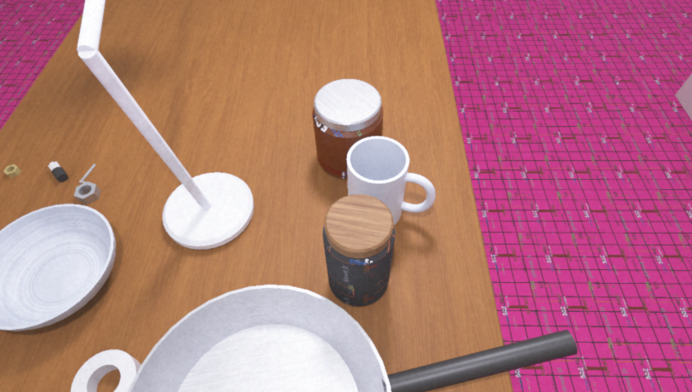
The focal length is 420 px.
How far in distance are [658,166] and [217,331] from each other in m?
1.61

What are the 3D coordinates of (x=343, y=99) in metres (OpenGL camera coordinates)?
(-0.003, 0.118, -0.515)

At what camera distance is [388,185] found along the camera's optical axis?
452 millimetres

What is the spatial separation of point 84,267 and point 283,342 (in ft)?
0.86

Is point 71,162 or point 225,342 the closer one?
point 225,342

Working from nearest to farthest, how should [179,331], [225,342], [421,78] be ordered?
1. [179,331]
2. [225,342]
3. [421,78]

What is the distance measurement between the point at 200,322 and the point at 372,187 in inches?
8.88

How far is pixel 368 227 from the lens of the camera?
0.38 metres

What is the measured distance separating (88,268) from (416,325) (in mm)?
389

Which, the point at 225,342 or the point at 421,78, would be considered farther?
the point at 421,78

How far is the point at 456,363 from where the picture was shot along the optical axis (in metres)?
0.38

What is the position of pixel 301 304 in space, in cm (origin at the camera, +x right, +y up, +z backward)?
(-4.6, -11.3, -43.7)

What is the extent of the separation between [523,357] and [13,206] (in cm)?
64.2

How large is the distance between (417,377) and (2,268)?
48.0 centimetres

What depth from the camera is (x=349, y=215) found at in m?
0.39

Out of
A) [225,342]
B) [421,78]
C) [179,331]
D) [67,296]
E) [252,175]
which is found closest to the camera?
[179,331]

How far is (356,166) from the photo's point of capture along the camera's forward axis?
50.8cm

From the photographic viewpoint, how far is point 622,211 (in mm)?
1355

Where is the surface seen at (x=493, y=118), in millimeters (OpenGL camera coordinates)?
(566, 296, -1619)

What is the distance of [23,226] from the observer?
1.637 ft

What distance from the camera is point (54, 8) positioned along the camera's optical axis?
2.17 m

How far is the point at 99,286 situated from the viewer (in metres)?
0.45

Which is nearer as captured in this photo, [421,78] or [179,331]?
[179,331]
